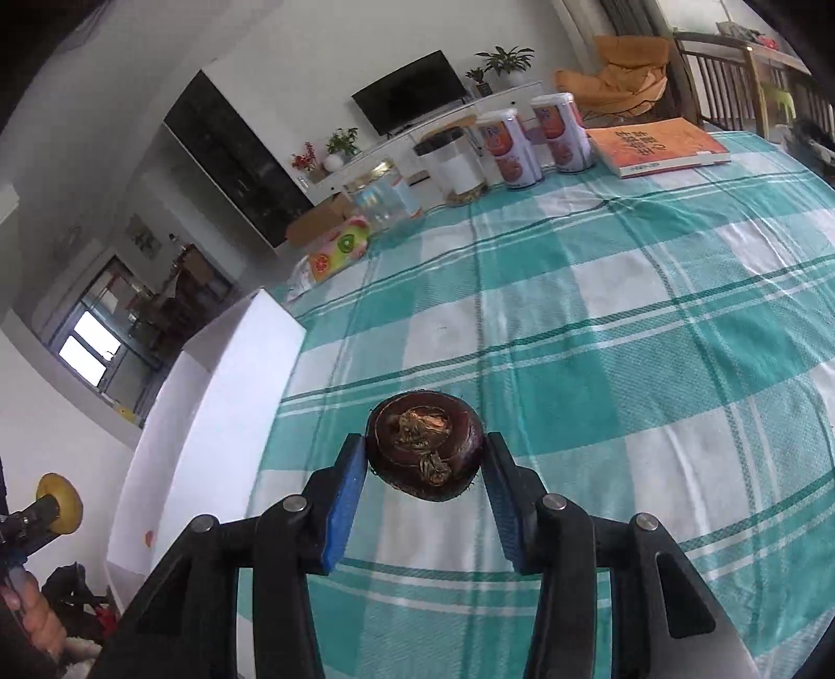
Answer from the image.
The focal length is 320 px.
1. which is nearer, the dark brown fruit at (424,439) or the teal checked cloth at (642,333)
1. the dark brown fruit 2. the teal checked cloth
1. the dark brown fruit
